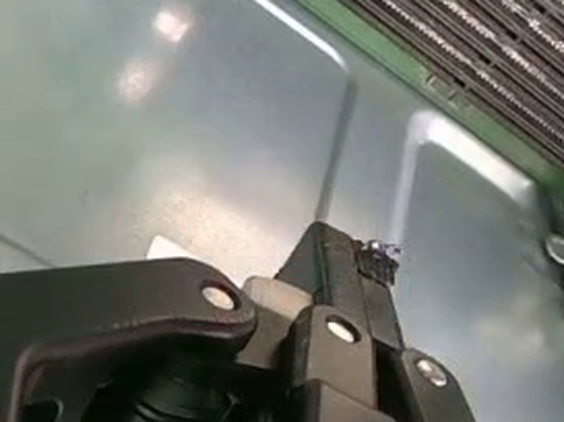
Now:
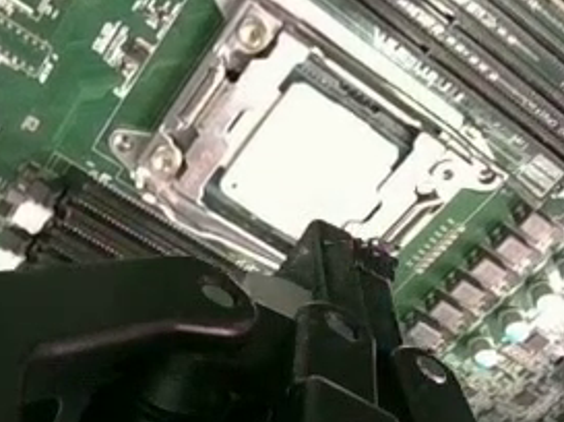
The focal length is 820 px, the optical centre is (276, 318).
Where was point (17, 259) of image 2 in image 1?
out of view
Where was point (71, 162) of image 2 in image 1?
out of view
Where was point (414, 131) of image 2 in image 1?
out of view
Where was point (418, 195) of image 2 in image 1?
out of view
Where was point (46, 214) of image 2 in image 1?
out of view
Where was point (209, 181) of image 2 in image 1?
out of view
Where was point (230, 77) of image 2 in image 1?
out of view
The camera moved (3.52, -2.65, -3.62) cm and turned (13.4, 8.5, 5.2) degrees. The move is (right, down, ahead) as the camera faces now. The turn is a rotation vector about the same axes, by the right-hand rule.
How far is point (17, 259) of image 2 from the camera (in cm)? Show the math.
In image 1: out of view, so can't triangulate
Depth ~ 25.4 cm
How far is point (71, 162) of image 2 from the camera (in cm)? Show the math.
In image 1: out of view, so can't triangulate
Depth ~ 24.9 cm
